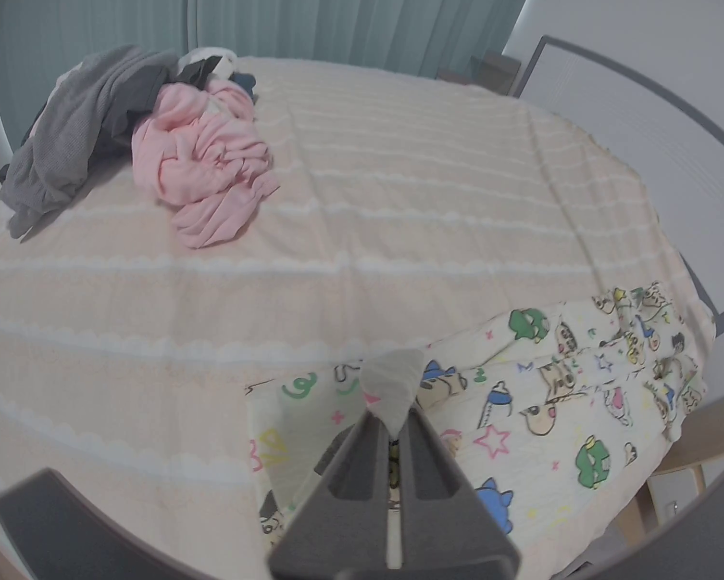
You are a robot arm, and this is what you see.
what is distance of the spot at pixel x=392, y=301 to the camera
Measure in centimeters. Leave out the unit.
20.8
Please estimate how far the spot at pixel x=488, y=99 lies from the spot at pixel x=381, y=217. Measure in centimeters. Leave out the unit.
87.1
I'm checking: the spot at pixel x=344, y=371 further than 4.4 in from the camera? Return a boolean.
True
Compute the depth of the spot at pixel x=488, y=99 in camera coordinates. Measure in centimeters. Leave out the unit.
69.2
